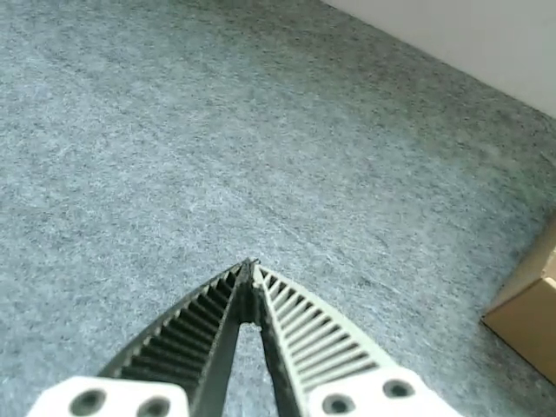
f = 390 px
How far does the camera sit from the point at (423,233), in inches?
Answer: around 10.2 inches
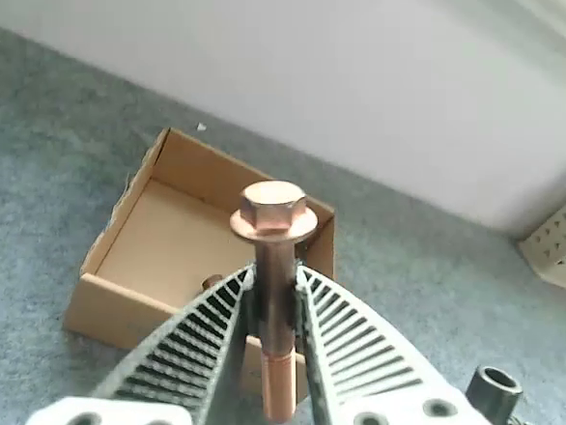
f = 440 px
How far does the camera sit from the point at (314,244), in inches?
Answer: around 15.0 inches
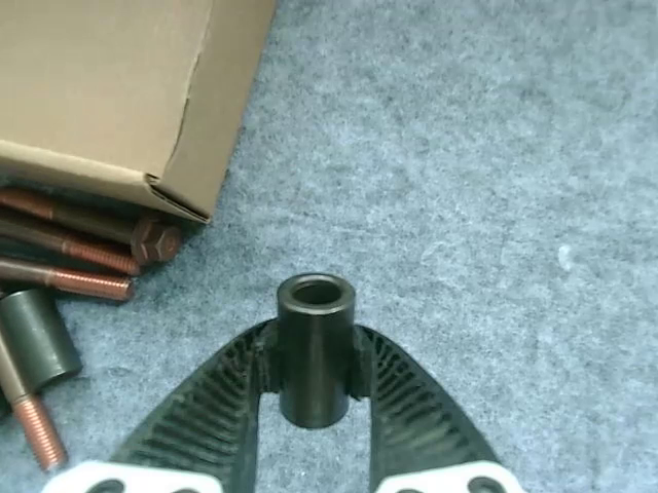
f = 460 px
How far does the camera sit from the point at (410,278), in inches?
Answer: around 6.8 inches
